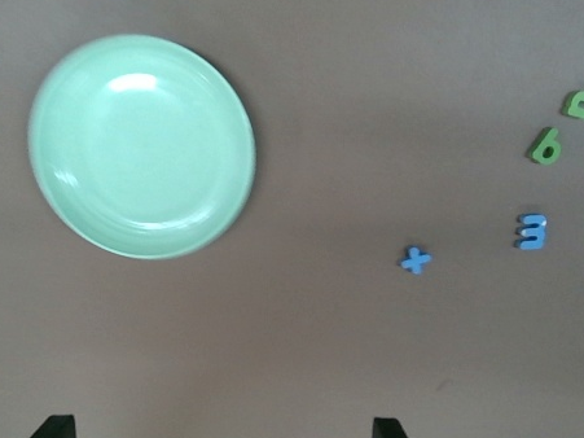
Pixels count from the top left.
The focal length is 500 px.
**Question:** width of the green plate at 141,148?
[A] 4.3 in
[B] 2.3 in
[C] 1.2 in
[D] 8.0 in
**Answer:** D

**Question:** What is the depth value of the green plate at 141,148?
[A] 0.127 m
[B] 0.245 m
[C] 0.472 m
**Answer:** C

